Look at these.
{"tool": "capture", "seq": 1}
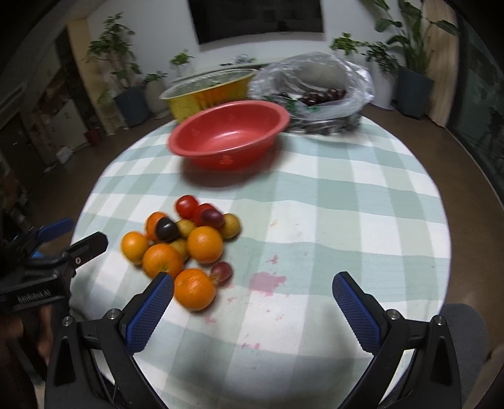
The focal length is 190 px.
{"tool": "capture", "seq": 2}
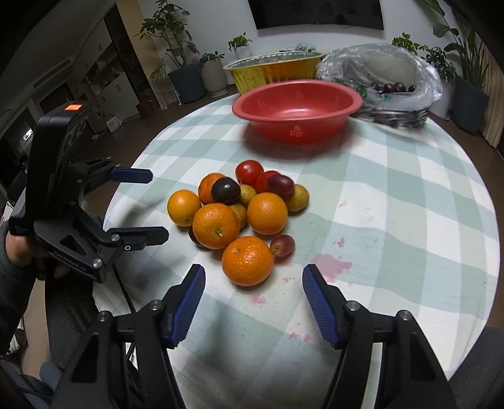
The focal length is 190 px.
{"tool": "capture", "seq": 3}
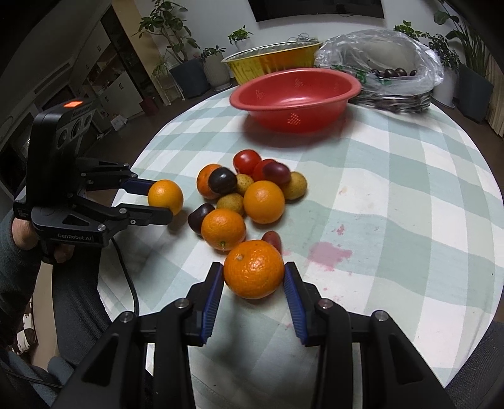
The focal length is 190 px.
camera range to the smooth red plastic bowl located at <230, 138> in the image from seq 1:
13 inches
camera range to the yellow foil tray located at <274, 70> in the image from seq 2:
11 inches
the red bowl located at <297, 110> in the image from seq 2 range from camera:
12 inches
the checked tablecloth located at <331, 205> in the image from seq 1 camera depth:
9 inches
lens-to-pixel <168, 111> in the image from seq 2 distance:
87 inches
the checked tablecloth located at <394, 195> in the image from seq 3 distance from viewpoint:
6 inches
